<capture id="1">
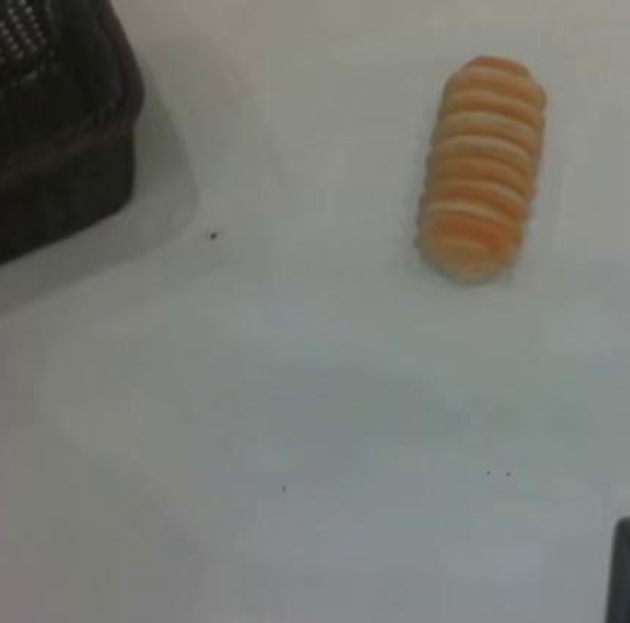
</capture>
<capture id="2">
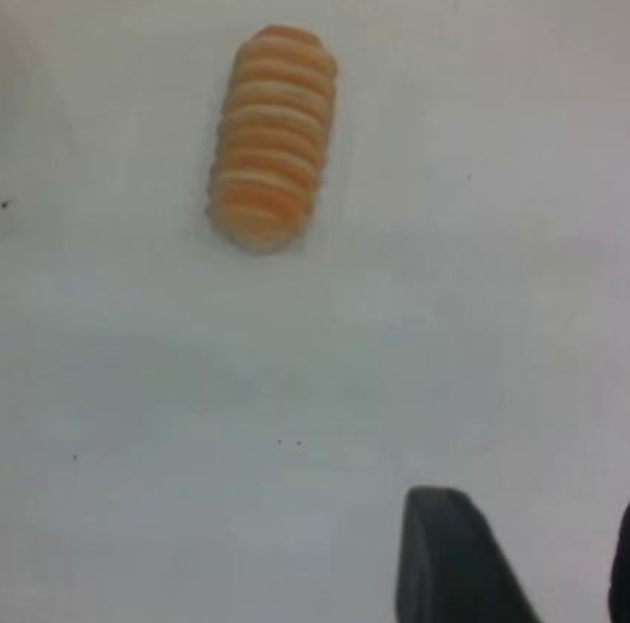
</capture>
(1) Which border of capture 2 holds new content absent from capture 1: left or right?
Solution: right
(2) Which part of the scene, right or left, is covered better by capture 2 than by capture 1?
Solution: right
